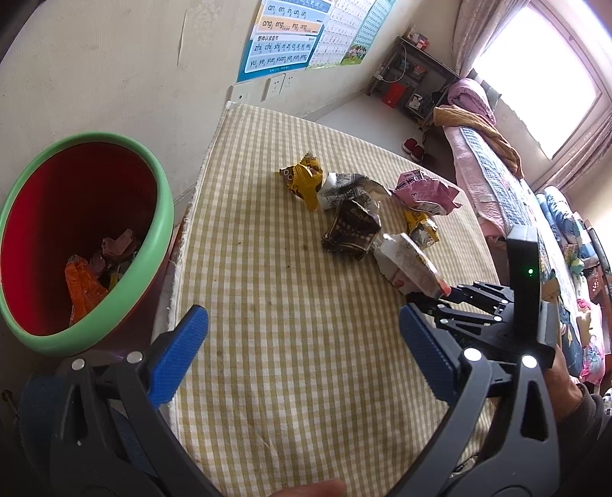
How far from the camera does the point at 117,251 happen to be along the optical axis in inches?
11.22

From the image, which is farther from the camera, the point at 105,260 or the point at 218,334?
the point at 105,260

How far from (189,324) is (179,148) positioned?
53.5cm

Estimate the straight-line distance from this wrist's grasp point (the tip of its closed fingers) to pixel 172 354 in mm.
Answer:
78

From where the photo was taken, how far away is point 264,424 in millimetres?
138

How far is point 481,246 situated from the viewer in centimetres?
38.4

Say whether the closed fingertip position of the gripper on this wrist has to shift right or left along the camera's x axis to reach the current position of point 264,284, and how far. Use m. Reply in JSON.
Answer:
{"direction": "left", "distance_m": 0.035}

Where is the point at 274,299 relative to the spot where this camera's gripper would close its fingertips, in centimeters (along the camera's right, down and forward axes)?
(-2.5, 1.7, 6.7)

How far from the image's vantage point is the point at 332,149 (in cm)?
34.8

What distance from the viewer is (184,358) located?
0.256ft

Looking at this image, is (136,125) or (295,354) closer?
(295,354)

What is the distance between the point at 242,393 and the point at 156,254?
0.125 m

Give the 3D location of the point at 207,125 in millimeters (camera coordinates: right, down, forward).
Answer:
(-252, -296, 520)

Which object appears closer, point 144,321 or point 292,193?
point 144,321

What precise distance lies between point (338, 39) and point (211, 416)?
118.5cm

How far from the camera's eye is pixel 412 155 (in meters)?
1.454

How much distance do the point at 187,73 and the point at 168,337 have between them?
48.5 cm

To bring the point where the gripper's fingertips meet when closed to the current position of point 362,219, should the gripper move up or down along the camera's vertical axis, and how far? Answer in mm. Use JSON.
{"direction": "up", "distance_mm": 55}

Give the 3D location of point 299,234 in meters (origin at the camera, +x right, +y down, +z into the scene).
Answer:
(-0.005, -0.006, 0.243)

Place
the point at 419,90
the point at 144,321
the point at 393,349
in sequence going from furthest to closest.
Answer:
1. the point at 419,90
2. the point at 393,349
3. the point at 144,321

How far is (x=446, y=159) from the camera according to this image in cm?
105.2

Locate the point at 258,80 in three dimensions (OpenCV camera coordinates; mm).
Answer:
(-135, -462, 563)

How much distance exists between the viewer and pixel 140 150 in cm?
19.5

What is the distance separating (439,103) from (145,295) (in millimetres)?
2527

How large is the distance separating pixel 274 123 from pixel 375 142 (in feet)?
4.165

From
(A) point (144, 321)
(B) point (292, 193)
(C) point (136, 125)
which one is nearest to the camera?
(A) point (144, 321)

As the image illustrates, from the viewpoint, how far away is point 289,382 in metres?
0.165
